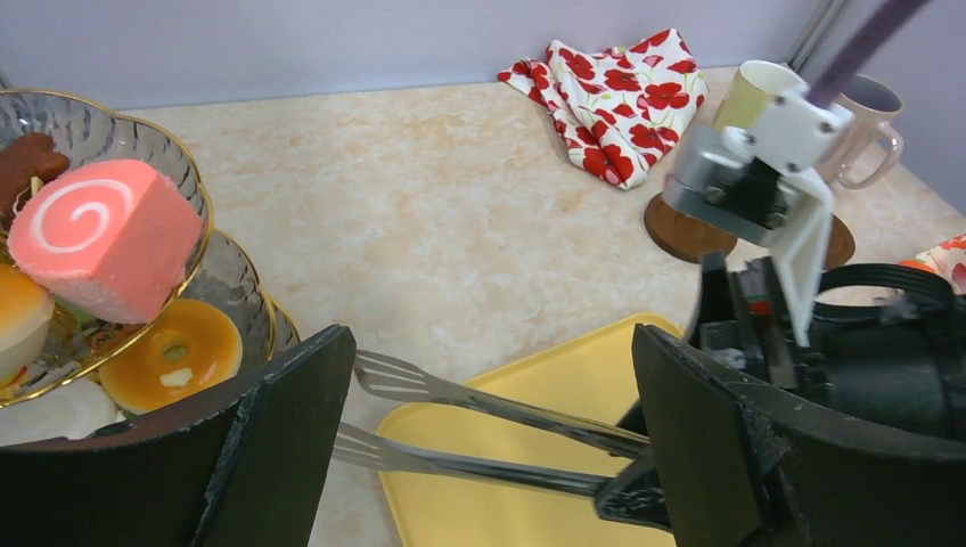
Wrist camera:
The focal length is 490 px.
Q: Comparing closeness to the camera, which of these claims is a mistake: the orange tart at (171, 352) is nearer or the roll at (101, 239) is nearer?
A: The orange tart is nearer.
Q: First claim: the roll at (101, 239) is closer to the camera than the orange tart at (171, 352). Second claim: the orange tart at (171, 352) is closer to the camera than the roll at (101, 239). Which should be rejected, the second claim or the first claim?
A: The second claim.
Q: To nudge the roll at (101, 239) with the gripper, which way should the gripper head, right or left, from the camera's view?
A: Left.
